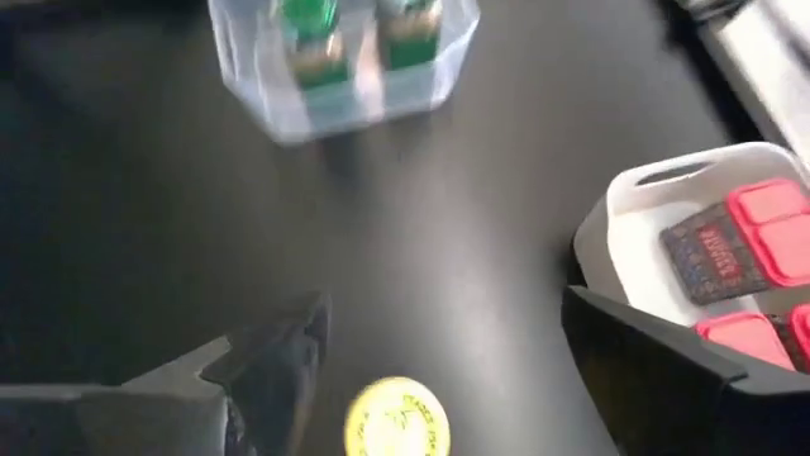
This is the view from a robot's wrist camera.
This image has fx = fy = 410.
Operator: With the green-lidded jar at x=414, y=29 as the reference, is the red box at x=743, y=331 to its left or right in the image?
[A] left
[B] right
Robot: B
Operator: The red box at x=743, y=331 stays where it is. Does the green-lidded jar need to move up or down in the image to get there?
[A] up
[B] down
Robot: B
